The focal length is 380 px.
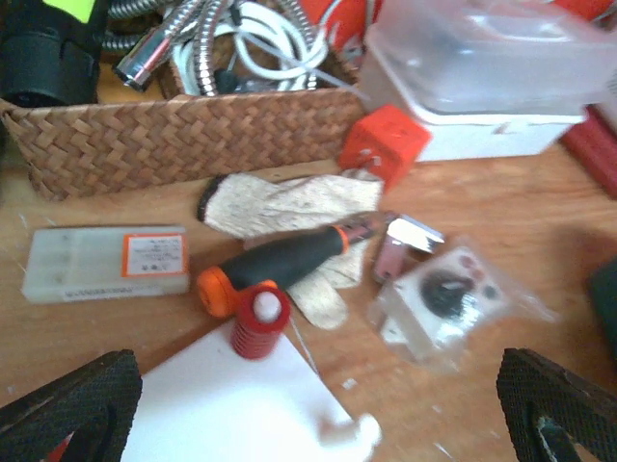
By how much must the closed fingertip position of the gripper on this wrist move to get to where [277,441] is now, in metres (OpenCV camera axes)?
(-0.023, 0.087, 0.123)

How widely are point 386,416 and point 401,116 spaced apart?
0.882 feet

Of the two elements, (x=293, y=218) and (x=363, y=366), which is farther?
(x=293, y=218)

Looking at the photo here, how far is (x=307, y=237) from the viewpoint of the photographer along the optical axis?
284 millimetres

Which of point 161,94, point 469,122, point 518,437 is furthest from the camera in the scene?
point 469,122

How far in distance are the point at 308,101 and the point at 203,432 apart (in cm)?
24.6

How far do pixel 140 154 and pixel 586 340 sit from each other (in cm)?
42.0

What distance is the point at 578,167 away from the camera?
53.2 centimetres

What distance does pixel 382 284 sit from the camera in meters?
0.320

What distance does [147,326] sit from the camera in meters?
0.250

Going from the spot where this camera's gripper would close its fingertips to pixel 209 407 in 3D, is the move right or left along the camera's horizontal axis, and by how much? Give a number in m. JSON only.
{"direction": "left", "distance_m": 0.063}

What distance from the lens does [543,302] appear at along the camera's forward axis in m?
0.361

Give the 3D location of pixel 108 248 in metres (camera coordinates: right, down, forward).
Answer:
(-0.141, 0.009, 0.255)

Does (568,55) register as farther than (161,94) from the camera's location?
Yes

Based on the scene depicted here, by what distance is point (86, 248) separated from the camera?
251mm

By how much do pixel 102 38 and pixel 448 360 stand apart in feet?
1.147

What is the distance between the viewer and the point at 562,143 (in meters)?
0.555

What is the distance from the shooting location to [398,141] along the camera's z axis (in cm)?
34.6

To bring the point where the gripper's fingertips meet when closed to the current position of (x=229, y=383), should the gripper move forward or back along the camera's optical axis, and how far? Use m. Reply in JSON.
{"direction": "forward", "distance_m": 0.134}

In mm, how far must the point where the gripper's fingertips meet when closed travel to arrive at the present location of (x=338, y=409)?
163

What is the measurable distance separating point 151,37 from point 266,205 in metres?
0.149

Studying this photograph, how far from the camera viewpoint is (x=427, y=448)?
0.833ft

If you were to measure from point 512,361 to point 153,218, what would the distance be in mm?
277

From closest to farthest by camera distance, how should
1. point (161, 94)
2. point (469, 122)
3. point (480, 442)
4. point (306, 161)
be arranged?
point (480, 442), point (161, 94), point (306, 161), point (469, 122)

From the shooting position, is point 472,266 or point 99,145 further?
point 472,266

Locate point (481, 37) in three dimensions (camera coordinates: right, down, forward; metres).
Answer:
(0.153, -0.183, 0.342)

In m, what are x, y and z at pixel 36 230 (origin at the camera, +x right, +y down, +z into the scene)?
(-0.187, -0.003, 0.250)
